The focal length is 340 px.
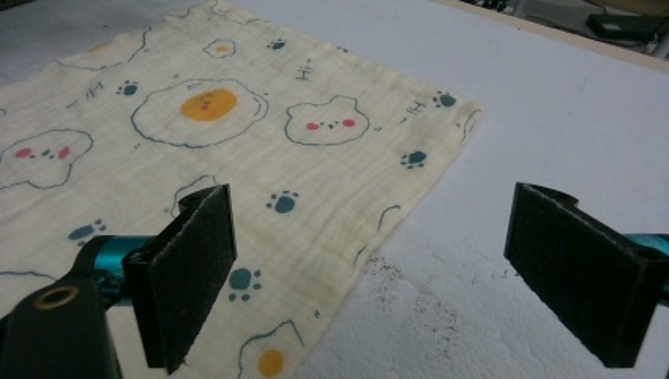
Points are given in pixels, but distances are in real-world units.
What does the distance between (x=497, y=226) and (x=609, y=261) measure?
116 millimetres

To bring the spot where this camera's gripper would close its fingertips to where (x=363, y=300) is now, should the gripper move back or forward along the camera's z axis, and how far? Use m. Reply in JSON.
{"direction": "forward", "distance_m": 0.037}

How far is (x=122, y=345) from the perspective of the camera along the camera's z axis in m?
0.14

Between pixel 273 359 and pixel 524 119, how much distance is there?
215 mm

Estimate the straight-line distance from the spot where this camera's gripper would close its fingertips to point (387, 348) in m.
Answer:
0.06

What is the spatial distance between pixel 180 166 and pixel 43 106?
4.83 inches

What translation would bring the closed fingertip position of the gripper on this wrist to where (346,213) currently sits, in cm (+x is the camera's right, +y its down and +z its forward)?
(-0.2, 0.6, 6.7)

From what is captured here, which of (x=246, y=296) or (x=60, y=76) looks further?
(x=60, y=76)

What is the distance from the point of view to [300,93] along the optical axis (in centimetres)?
24.6

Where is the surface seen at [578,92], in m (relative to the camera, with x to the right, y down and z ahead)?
(0.183, -0.072, 0.255)

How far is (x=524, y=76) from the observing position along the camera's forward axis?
0.27m

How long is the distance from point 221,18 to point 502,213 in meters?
0.30

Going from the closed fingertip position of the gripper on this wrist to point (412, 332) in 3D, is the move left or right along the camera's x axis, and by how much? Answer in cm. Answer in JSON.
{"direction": "right", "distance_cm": 2.4}

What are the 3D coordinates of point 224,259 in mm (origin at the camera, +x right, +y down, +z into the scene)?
(-31, 20, 98)

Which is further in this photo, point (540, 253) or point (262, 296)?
point (262, 296)

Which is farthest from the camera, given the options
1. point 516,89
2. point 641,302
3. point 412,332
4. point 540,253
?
point 516,89

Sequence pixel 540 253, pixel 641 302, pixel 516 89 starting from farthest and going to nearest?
pixel 516 89, pixel 540 253, pixel 641 302

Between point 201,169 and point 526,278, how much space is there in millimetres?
169

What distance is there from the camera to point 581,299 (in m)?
0.07

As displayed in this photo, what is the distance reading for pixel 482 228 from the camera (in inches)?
6.89

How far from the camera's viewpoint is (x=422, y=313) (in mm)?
146

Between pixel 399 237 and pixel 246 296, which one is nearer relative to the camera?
pixel 246 296

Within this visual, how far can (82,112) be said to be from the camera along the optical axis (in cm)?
22.8

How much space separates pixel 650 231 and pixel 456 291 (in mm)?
113

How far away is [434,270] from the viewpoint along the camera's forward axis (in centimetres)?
15.9

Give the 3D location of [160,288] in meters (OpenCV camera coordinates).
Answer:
(-0.033, 0.019, 0.065)

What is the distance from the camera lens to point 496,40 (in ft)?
0.99
